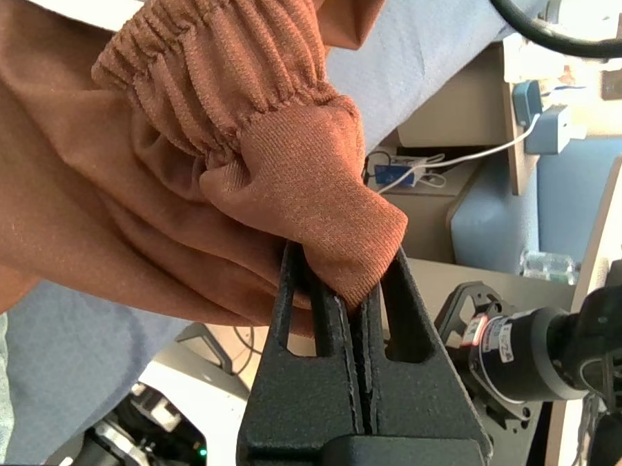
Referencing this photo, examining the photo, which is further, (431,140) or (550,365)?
(431,140)

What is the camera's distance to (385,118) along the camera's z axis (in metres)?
0.487

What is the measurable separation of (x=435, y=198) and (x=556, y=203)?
420mm

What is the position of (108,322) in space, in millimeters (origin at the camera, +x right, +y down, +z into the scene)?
(-131, 58, 284)

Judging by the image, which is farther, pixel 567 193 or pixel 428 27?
pixel 567 193

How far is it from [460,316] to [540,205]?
1.158 meters

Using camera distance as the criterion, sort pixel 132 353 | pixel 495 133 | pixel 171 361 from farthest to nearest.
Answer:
pixel 495 133
pixel 171 361
pixel 132 353

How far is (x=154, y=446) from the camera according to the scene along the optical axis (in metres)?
0.736

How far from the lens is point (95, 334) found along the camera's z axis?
0.278 m

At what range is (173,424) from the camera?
0.780 metres

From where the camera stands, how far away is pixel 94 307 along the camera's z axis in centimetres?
27.4

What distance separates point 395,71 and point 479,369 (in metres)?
0.321

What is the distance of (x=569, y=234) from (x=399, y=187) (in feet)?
1.888

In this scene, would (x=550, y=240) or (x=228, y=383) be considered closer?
(x=228, y=383)

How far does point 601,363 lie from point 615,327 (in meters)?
0.030

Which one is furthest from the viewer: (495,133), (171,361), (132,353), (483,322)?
(495,133)

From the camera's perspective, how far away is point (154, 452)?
0.732 m

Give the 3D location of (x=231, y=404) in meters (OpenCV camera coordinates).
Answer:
(-0.144, 0.309, 0.794)

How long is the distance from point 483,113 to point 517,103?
0.303ft

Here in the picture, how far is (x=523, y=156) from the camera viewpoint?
1.149 meters

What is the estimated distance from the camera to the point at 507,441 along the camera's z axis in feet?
1.368

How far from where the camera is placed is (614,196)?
865mm

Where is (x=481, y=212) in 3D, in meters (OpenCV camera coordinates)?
(0.467, -0.056, 1.237)
